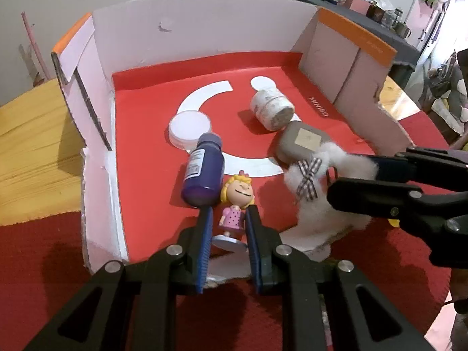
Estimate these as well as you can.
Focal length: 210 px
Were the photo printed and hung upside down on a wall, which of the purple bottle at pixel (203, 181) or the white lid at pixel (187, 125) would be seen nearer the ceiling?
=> The purple bottle.
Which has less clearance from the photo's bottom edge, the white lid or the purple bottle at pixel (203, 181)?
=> The purple bottle.
